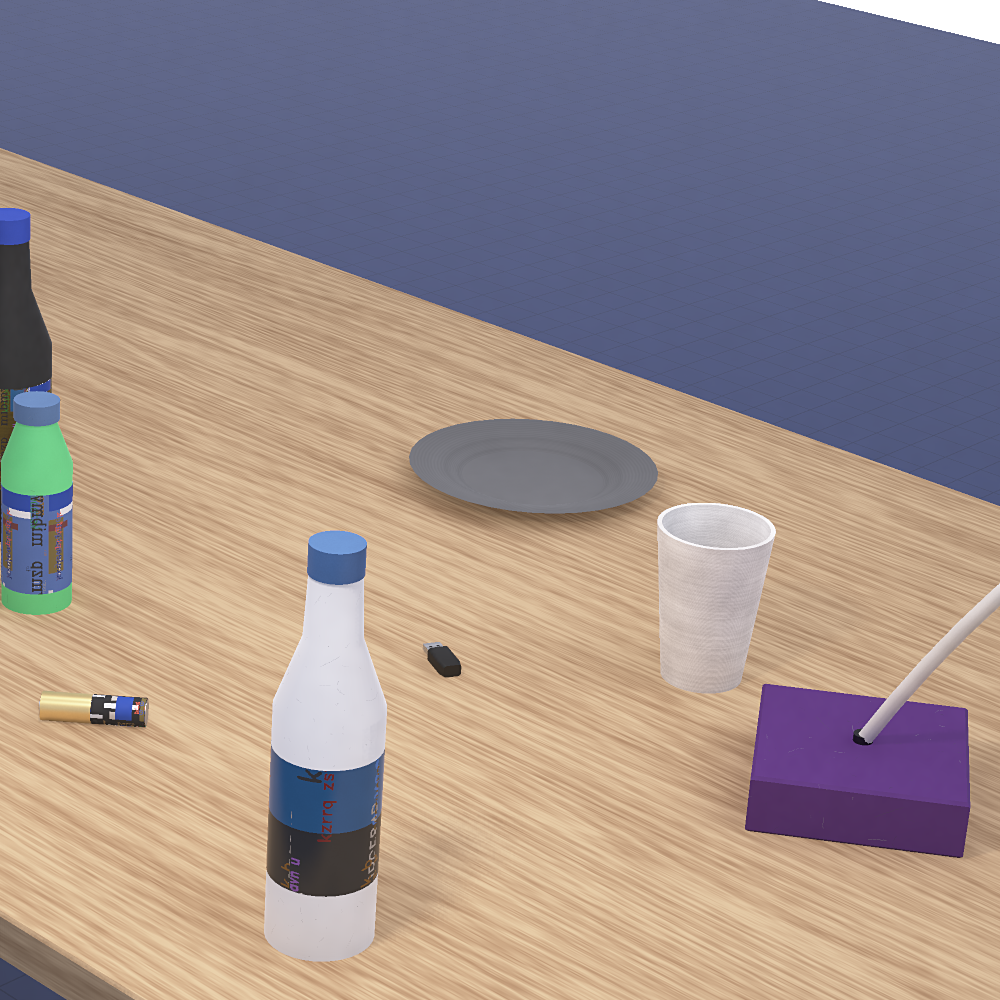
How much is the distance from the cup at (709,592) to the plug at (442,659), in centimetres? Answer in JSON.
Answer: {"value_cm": 18}
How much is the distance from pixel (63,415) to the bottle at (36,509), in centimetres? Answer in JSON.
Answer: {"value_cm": 37}
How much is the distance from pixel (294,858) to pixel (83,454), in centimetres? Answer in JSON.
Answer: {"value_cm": 72}
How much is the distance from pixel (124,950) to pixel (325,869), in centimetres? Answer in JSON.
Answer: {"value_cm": 12}
